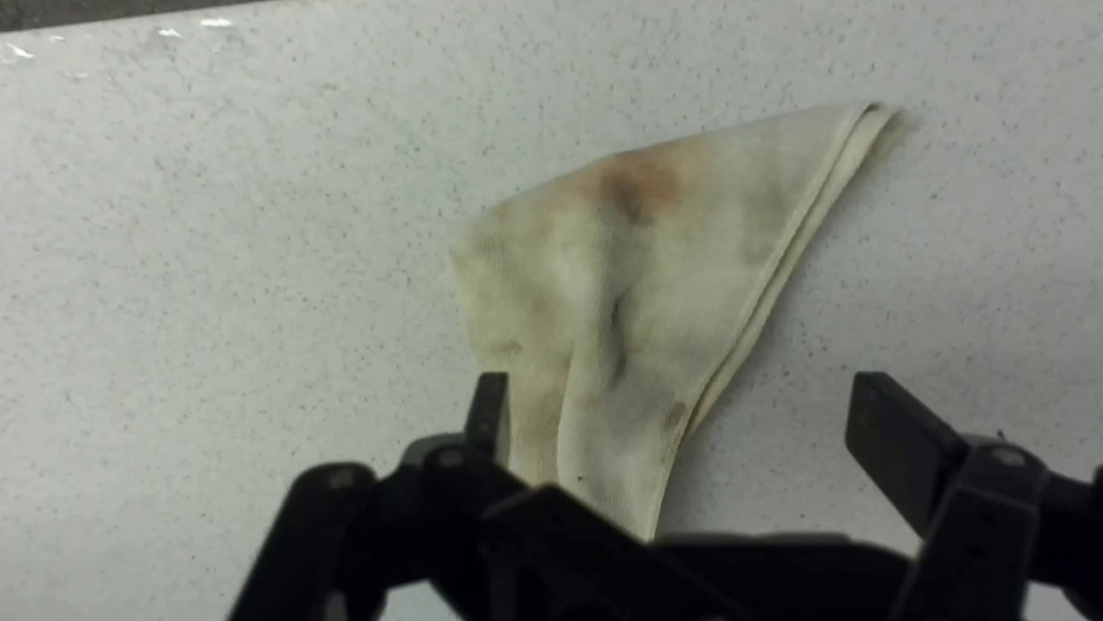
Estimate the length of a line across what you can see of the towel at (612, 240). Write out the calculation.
True size ≈ 13.0 cm
Opposite edges: (526, 191), (762, 325)
Size in the image = √((762 - 526)² + (325 - 191)²) = 271 px
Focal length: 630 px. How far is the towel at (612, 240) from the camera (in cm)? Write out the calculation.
Distance from the camera = focal length · true size / size in the image = 630 · 13.0 / 271 = 30.2 cm
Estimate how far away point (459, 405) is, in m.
0.333
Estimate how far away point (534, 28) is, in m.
0.281
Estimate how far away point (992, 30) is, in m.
0.267
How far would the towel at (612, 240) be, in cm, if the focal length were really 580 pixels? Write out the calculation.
Distance from the camera = focal length · true size / size in the image = 580 · 13.0 / 271 = 27.8 cm
